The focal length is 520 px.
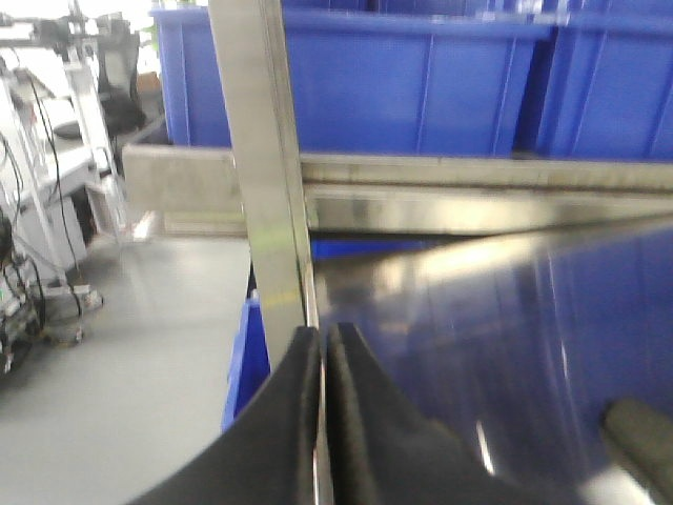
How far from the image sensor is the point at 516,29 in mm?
593

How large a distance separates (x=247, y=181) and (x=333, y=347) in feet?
1.397

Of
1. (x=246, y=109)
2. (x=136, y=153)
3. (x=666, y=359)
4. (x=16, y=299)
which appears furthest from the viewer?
(x=16, y=299)

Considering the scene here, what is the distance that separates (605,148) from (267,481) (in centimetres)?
68.4

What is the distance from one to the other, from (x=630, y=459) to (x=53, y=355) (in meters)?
2.059

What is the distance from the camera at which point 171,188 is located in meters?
0.570

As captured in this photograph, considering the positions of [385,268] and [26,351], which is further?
[26,351]

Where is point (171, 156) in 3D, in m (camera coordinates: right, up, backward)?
(-0.163, 0.080, -0.558)

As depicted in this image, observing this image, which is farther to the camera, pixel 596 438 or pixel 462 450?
pixel 596 438

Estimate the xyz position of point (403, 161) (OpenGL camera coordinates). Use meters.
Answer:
(0.088, 0.078, -0.579)

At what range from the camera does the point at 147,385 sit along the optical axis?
1.716 meters

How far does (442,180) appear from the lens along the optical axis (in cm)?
59.0

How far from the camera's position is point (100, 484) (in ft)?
4.414

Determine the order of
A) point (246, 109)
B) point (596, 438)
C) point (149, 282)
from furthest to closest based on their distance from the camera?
point (149, 282) → point (246, 109) → point (596, 438)

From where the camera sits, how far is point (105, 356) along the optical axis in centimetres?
190.4

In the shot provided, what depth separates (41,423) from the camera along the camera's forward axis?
158.6 cm

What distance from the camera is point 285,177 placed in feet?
1.715

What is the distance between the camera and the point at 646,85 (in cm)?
60.8

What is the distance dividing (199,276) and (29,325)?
2.501 ft

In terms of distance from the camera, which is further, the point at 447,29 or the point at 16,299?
the point at 16,299

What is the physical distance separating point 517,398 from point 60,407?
5.528 ft

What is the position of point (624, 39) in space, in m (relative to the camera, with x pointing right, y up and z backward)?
(0.335, 0.214, -0.583)

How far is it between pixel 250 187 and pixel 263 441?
462mm
